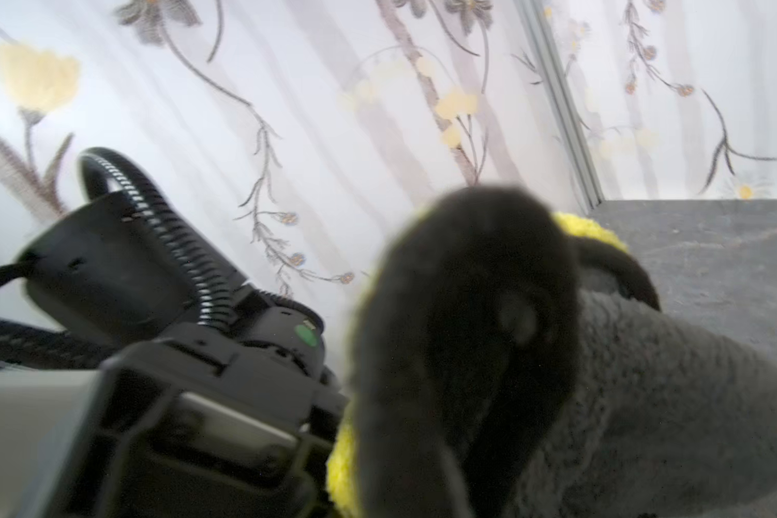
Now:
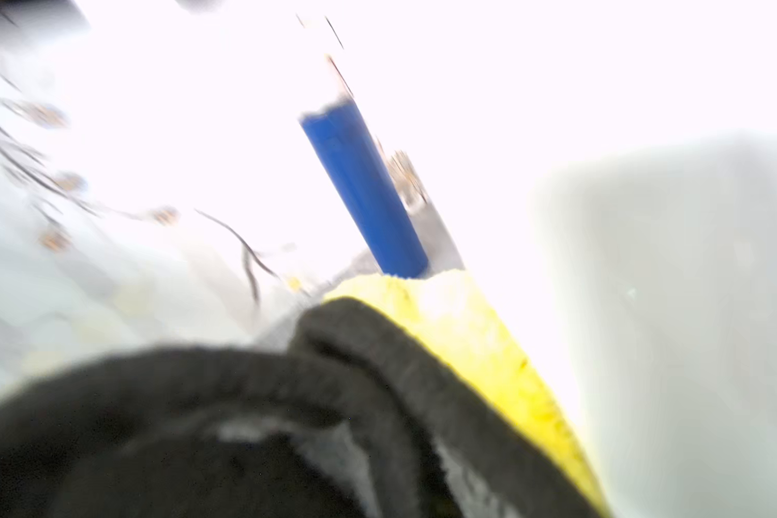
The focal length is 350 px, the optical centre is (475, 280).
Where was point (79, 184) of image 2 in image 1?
[304, 259]
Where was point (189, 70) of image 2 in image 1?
[368, 174]
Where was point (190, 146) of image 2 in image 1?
[365, 227]
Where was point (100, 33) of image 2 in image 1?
[321, 161]
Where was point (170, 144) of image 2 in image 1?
[354, 227]
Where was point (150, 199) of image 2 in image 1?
[340, 266]
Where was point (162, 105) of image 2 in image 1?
[351, 201]
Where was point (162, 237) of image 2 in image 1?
[345, 292]
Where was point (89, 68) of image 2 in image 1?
[314, 184]
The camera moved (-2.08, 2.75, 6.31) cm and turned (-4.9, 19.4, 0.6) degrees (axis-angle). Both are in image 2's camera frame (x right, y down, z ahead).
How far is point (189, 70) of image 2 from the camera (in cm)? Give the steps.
Same point in image 1: (368, 174)
Lens distortion: small, but non-square pixels can throw off triangulation
Estimated depth ≈ 44.0 cm
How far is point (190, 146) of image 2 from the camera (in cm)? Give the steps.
Same point in image 1: (365, 227)
Lens distortion: small, but non-square pixels can throw off triangulation
Estimated depth ≈ 45.8 cm
